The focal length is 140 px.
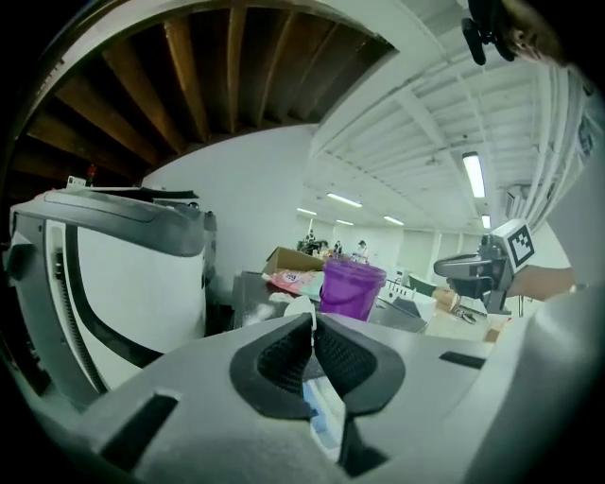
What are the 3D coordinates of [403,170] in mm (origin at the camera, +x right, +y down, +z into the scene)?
(1755, -1319, 2172)

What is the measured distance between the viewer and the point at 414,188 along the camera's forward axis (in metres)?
2.594

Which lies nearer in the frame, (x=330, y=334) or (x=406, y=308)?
(x=330, y=334)

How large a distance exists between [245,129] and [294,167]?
2.246ft

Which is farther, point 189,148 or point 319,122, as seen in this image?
point 319,122

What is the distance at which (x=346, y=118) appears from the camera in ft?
4.024

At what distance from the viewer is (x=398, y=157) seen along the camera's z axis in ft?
6.156

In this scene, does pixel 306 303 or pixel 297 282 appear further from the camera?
pixel 297 282

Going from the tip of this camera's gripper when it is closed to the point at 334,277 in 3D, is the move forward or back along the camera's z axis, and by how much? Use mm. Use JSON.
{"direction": "forward", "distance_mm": 208}

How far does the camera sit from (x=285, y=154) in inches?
57.89

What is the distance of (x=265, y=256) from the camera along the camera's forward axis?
157.2 cm

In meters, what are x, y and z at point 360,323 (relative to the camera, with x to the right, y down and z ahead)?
(0.035, 0.054, 0.084)

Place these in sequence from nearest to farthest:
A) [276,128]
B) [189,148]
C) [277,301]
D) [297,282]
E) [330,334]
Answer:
1. [330,334]
2. [277,301]
3. [297,282]
4. [189,148]
5. [276,128]

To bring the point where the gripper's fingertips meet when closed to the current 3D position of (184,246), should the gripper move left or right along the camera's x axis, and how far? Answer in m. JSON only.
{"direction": "left", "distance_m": 0.306}

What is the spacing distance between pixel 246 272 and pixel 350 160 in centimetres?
268.6

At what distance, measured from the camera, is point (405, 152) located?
171.5 centimetres

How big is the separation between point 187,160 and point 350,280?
1.725 m

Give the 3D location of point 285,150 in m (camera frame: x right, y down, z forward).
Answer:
(-0.244, -1.052, 1.464)

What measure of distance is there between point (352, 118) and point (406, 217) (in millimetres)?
4485

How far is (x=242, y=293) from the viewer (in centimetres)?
41.2

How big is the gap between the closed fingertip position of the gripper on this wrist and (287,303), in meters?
0.346

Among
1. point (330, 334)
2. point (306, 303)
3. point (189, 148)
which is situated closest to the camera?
point (330, 334)

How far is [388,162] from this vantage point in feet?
6.890

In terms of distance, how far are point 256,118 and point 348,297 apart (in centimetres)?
164.8

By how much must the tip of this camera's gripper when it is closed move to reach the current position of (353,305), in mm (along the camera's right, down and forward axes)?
(93, 87, 184)

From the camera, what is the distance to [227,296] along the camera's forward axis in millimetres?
1435

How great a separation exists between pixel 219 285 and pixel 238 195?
982 millimetres
